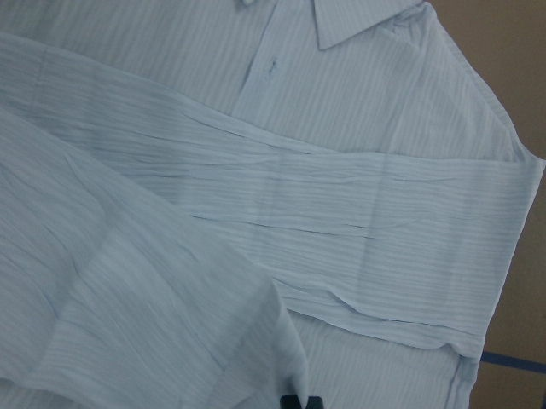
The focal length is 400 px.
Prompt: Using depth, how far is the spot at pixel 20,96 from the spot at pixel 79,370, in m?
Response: My estimate is 0.156m.

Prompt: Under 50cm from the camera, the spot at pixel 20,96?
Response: yes

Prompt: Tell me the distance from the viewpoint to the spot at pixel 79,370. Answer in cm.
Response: 21.1cm, roughly.

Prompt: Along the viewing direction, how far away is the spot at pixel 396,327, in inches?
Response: About 12.9in.

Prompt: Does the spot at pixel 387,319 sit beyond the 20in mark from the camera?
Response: no

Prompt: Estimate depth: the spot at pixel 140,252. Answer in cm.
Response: Its depth is about 22.0cm.

